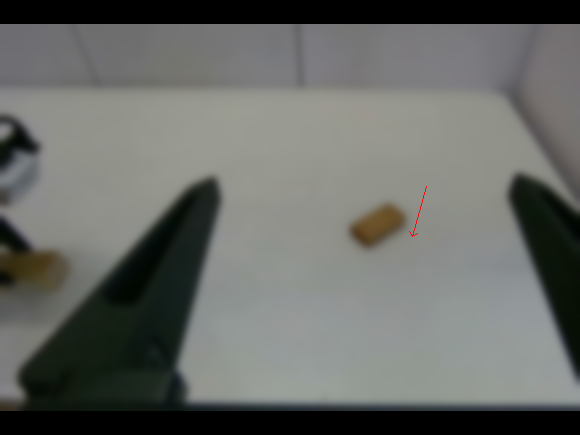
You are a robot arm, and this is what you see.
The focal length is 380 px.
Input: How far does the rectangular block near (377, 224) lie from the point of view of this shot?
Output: 0.432m
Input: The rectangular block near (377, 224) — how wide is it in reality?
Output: 0.033m
